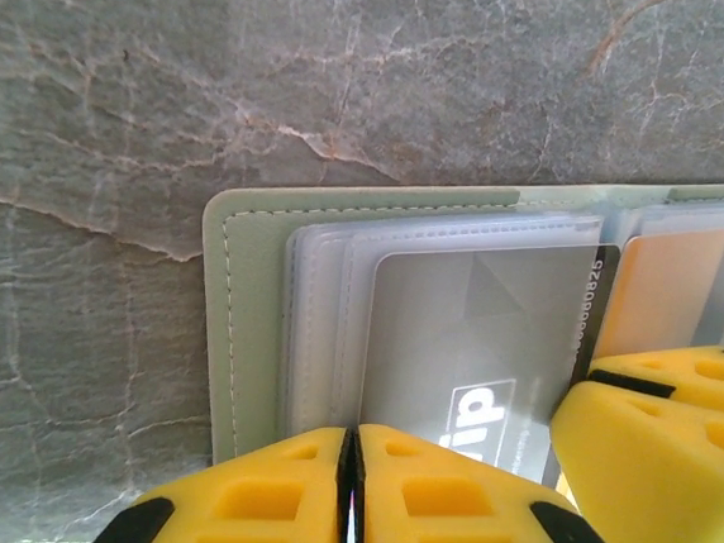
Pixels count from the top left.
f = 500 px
What's the z-distance of the grey card seen at (476, 325) from the camera?
A: 3.8 in
B: 1.8 in
Answer:
A
How far from the camera would you say the surface at (276, 305) is?
A: 6.2 in
B: 11.4 in
C: 3.4 in
D: 20.9 in
Answer:
C
For this image, determine the depth of the surface at (709, 525).
A: 3.0 in
B: 2.0 in
Answer:
A
I need to know if the surface at (72, 9) is closer than 0.95 in to the camera.
A: No
B: Yes
Answer:
A
How far does the camera sit from the surface at (409, 196)?
A: 1.9 in
B: 11.9 in
C: 3.5 in
D: 6.5 in
Answer:
C
Am I right that the surface at (217, 68) is closer to the camera than the surface at (658, 291), or not?
A: No
B: Yes
Answer:
B
